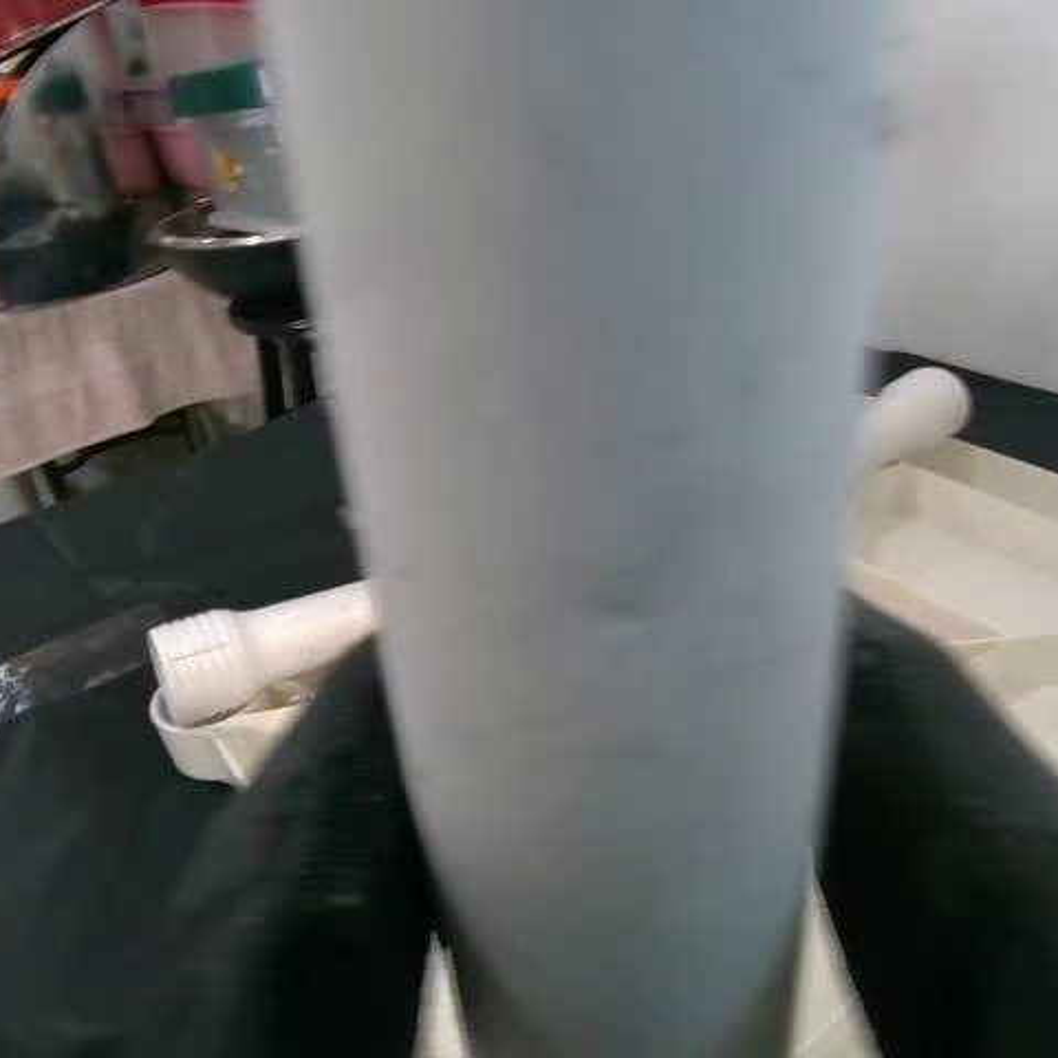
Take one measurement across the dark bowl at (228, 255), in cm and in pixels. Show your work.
Physical size ≈ 7.5 cm
Endpoints: (213, 292), (238, 231)
Size in the image = sqrt((238 - 213)^2 + (292 - 231)^2) = 66 px
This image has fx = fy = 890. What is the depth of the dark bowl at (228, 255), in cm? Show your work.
Distance = focal length * physical size / size in the image = 890 * 7.5 / 66 = 101.1 cm
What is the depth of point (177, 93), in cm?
92.4
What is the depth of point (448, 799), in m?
0.06
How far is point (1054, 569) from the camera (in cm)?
48.2
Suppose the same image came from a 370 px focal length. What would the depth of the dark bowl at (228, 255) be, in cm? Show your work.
Distance = focal length * physical size / size in the image = 370 * 7.5 / 66 = 42.0 cm
